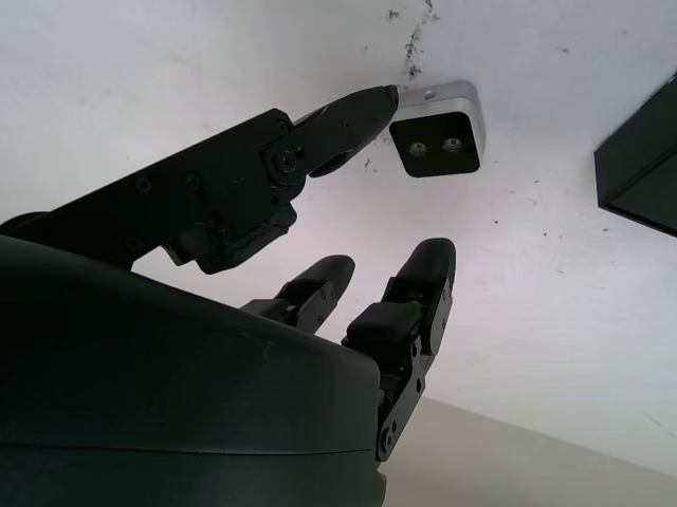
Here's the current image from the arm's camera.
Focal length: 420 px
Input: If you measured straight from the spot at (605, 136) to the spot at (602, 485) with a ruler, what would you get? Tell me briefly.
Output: 0.909 meters or so.
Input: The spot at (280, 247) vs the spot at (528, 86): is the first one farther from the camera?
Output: Yes
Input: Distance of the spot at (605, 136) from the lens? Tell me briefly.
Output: It's 0.198 meters away.
